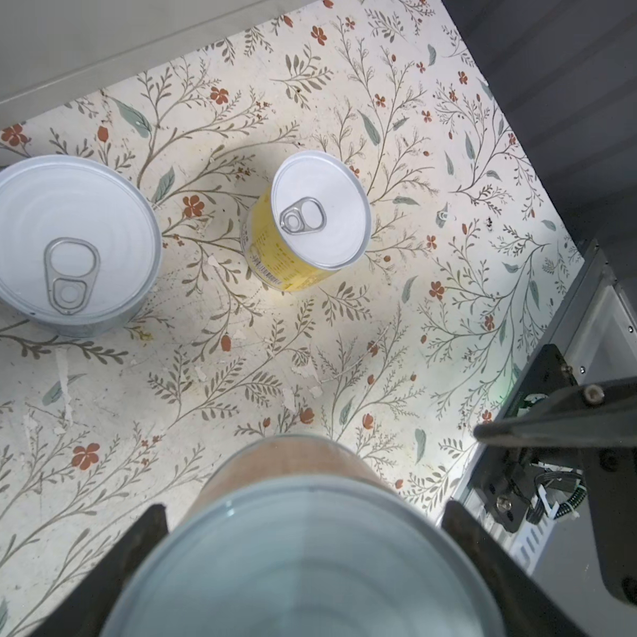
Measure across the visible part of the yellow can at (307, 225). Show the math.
Physical span: about 7.1 cm
Endpoints: (265, 193), (355, 261)
Span in the image = sqrt((355 - 265)^2 + (261 - 193)^2) = 113 px
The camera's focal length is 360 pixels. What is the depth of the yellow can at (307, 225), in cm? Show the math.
Distance from the camera = focal length * physical span / span in the image = 360 * 7.1 / 113 = 22.6 cm
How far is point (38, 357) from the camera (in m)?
0.202
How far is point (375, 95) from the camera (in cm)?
35.3
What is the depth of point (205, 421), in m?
0.238
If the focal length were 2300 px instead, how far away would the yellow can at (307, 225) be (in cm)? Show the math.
Distance from the camera = focal length * physical span / span in the image = 2300 * 7.1 / 113 = 144.5 cm
